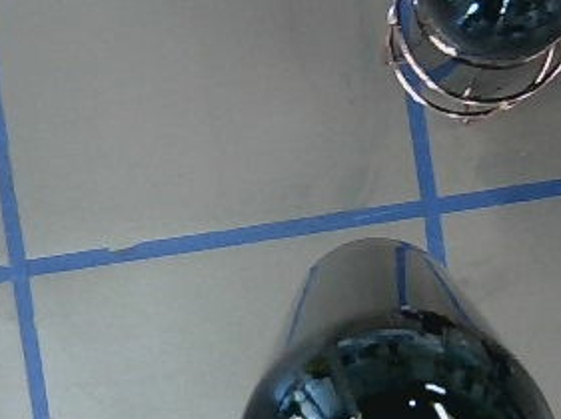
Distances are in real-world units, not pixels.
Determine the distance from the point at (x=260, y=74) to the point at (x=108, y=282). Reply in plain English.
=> Between the point at (x=260, y=74) and the point at (x=108, y=282), the distance is 15.1 centimeters.
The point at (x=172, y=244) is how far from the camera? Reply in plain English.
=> The z-distance from the camera to the point at (x=172, y=244) is 54.7 centimeters.
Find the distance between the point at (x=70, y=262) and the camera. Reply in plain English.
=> The point at (x=70, y=262) lies at roughly 55.2 centimeters from the camera.
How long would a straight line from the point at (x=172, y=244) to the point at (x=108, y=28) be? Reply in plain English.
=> Between the point at (x=172, y=244) and the point at (x=108, y=28), the distance is 13.0 centimeters.
